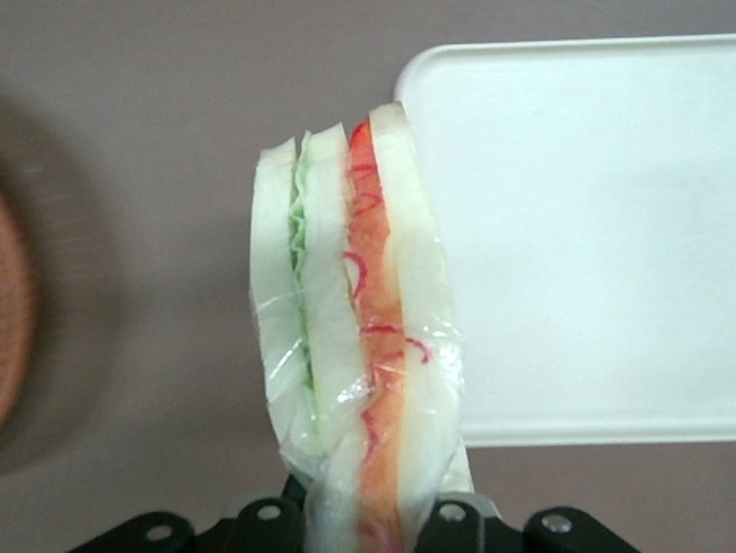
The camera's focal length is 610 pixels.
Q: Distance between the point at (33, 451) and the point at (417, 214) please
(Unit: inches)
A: 16.7 in
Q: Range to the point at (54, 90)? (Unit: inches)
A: 16.5 in
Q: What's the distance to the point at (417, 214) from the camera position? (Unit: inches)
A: 6.5 in
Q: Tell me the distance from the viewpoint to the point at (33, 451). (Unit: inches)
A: 18.5 in
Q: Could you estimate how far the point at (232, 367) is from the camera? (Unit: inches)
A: 17.4 in
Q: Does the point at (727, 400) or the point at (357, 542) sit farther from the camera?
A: The point at (727, 400)
